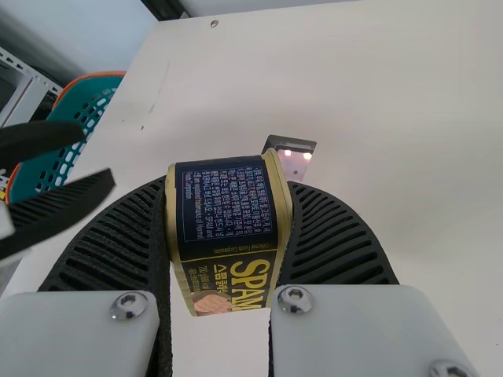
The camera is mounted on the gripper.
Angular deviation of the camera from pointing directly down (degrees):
35°
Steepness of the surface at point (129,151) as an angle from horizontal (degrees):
0°
